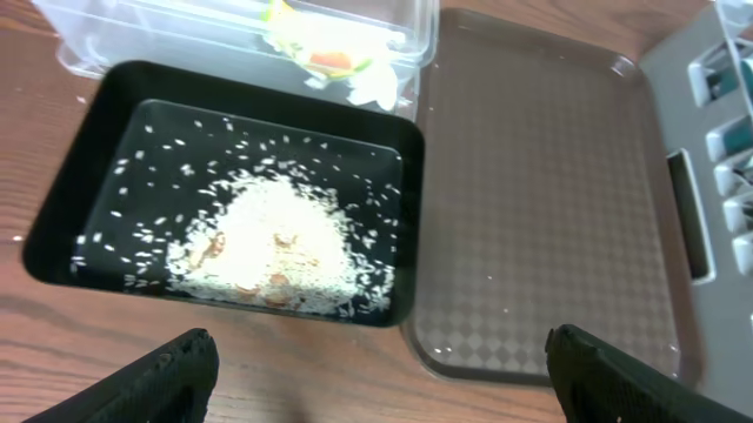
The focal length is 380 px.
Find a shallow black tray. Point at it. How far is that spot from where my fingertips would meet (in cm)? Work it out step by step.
Where the fingertips would meet: at (375, 347), depth ~ 9.5 cm
Shallow black tray: at (160, 98), depth ~ 34.3 cm
Ahead = object depth - fingertip depth = 34.3 - 9.5 = 24.8 cm
Right of the fingertips ~ -19.7 cm
Down from the fingertips ~ -13.7 cm
Total distance = sqrt(ahead**2 + right**2 + down**2) = sqrt(24.8**2 + (-19.7)**2 + (-13.7)**2) = 34.5 cm
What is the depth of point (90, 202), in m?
0.299
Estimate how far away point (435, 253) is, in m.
0.350
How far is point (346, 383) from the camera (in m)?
0.300
